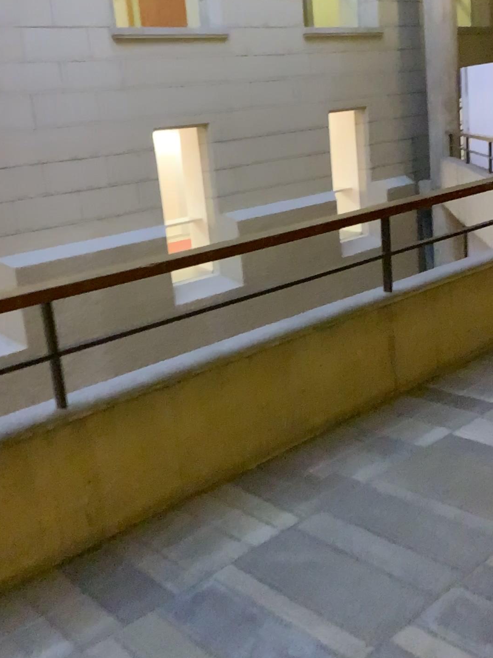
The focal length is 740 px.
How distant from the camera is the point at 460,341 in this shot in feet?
13.5

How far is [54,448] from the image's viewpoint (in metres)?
2.52

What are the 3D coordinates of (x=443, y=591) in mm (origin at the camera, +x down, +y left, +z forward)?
(762, -573, 2210)

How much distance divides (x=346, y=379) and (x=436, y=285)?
33.0 inches

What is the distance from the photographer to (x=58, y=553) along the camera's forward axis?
2.57 metres

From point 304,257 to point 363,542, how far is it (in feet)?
4.68

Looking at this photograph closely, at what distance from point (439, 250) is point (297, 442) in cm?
181

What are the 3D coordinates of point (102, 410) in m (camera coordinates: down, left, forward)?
(0.29, 0.51, 2.65)

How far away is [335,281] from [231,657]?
210 centimetres

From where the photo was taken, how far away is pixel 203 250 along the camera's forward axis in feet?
9.58

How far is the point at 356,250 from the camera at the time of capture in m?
3.71

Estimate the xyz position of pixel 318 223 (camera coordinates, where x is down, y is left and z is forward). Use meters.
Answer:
(-0.48, -0.33, 3.35)

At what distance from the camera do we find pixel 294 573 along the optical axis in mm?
2361

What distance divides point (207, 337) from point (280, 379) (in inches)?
14.3

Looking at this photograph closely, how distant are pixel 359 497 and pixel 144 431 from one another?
833mm

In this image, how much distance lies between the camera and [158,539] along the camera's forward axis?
2640mm

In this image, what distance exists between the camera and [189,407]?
2.91 m

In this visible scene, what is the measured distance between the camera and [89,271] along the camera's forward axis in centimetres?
264
